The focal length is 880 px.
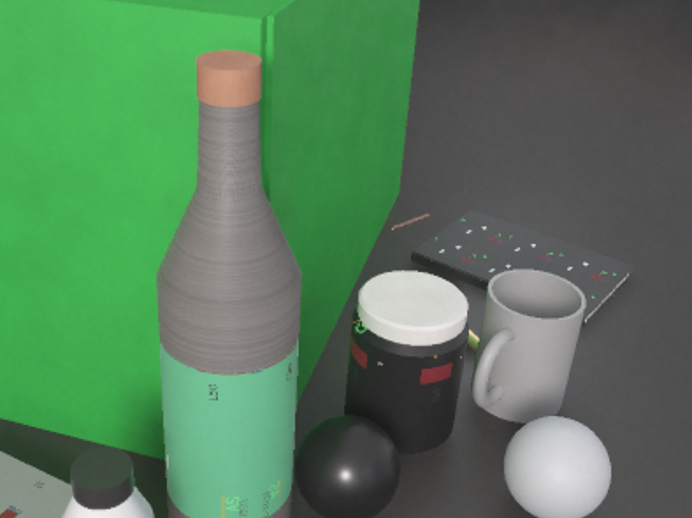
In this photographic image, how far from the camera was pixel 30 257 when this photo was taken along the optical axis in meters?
0.54

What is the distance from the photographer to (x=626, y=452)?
64.0 centimetres

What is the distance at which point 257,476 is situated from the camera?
0.48 m

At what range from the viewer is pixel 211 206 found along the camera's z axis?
420 millimetres

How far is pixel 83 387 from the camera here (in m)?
0.58

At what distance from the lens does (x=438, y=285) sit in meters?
0.61

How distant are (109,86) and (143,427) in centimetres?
23.9

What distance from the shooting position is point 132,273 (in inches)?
20.70

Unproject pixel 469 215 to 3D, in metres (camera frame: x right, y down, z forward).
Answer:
(0.129, -0.046, 0.927)

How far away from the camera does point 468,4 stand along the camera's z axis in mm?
1748

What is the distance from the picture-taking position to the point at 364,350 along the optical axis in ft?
1.92

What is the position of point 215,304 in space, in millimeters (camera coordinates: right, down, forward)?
(-64, 22, 424)

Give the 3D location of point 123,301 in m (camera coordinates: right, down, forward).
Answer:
(-0.138, 0.026, 0.538)
